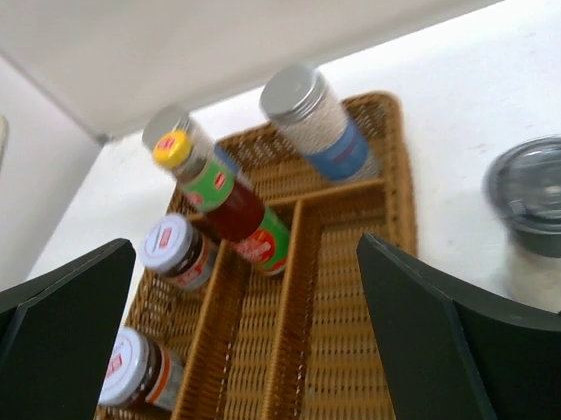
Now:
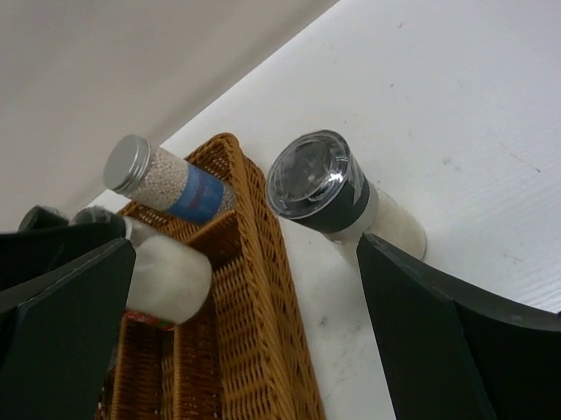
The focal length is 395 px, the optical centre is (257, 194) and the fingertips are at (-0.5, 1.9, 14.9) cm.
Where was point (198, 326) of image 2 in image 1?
[300, 283]
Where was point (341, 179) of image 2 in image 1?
out of view
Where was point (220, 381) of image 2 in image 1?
[310, 344]
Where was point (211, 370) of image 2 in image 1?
[303, 330]
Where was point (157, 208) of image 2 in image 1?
[300, 149]
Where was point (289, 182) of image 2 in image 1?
[522, 184]
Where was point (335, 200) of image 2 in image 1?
out of view
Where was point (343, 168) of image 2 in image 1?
out of view
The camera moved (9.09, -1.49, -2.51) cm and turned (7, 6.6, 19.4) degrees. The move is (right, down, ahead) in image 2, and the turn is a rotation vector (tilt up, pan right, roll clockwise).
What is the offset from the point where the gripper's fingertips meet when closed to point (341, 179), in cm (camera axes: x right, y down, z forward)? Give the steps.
In image 1: out of view, so can't triangulate
Depth by eye ≈ 22.4 cm
Right of the camera = (x - centre x) × depth / focal length = (341 - 257) × 22.4 / 395 = 4.8 cm
Down from the camera = (y - centre y) × depth / focal length = (179 - 194) × 22.4 / 395 = -0.9 cm
From the fingertips = (right, down, depth) - fingertips = (4.8, -0.9, 22.4) - (-0.5, 1.9, 14.9) = (5.3, -2.8, 7.5) cm
Would closing now pinch that exact spot? no
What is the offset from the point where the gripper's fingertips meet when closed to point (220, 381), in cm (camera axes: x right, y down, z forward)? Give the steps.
In image 1: (310, 344)
Lens distortion: small
With the camera's turn undone = (310, 344) rotated by (-7, -6.6, -19.4) degrees = (323, 378)
Disparity in x = 323 - 220 = 103 px
Pixels from centre = 323 - 257 = 66 px
Depth = (focal length × move right - pixels from centre × move ahead) / disparity = (395 × 9.09 - 66 × (-2.51)) / 103 = (3590.55 - (-165.66)) / 103 = 3756.21 / 103 = 36.5 cm
Right of the camera = (x - centre x) × depth / focal length = (220 - 257) × 36.5 / 395 = -3.4 cm
Down from the camera = (y - centre y) × depth / focal length = (381 - 194) × 36.5 / 395 = 17.3 cm
From the fingertips = (right, down, depth) - fingertips = (-3.4, 17.3, 36.5) - (-0.5, 1.9, 14.9) = (-2.9, 15.4, 21.6) cm
Would closing now pinch that exact spot? no
